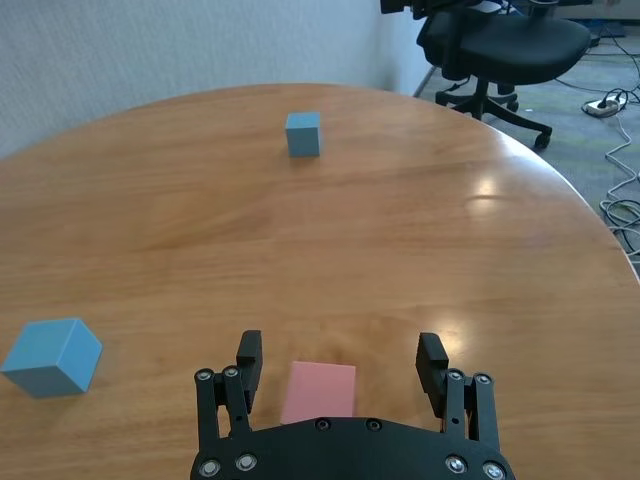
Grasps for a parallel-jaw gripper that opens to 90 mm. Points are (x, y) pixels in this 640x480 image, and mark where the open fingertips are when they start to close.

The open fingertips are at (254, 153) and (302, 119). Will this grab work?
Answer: No

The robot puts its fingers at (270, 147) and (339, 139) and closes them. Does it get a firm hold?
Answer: Yes

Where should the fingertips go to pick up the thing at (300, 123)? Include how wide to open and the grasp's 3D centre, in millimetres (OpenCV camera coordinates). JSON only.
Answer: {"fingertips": [[279, 144], [331, 141]], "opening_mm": 51, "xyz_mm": [-10, -99, 382]}

